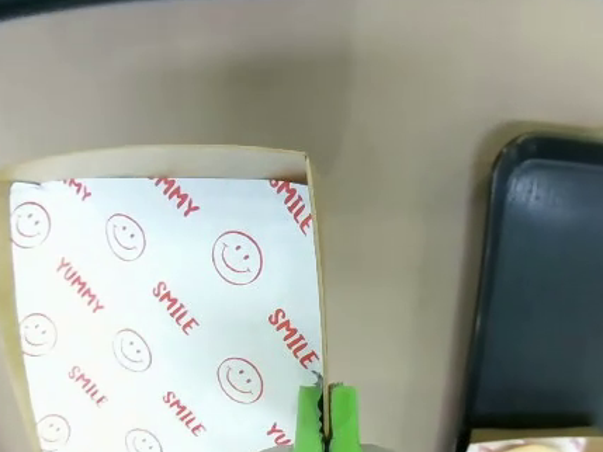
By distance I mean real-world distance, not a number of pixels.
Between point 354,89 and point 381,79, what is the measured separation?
0.018 metres

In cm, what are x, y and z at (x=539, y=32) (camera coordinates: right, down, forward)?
(14.7, -12.5, 28.3)

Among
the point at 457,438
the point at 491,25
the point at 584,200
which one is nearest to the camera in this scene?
the point at 491,25

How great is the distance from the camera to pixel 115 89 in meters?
0.331

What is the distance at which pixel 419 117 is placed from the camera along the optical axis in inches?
12.30

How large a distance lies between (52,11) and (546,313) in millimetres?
422

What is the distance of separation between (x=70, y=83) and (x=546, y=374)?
41.9 cm

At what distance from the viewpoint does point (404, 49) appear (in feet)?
0.984

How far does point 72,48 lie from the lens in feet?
1.068

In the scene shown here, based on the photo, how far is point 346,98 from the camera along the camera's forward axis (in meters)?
0.314

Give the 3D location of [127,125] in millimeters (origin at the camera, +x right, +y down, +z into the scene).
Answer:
(-121, -71, 337)

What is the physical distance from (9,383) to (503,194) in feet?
1.523

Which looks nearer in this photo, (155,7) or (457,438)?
(155,7)

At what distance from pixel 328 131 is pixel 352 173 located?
1.24 inches

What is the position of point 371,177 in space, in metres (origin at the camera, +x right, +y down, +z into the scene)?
(0.045, -0.032, 0.329)

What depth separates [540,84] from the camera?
294 mm

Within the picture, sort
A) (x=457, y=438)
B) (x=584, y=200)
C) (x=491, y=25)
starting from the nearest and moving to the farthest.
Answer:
(x=491, y=25)
(x=584, y=200)
(x=457, y=438)

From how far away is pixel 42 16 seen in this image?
32.1 centimetres

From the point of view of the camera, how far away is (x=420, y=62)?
0.986 ft

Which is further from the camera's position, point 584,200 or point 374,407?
point 374,407

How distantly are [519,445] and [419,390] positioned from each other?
0.091 m

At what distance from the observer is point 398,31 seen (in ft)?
0.973

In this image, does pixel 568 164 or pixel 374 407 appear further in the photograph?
pixel 374 407
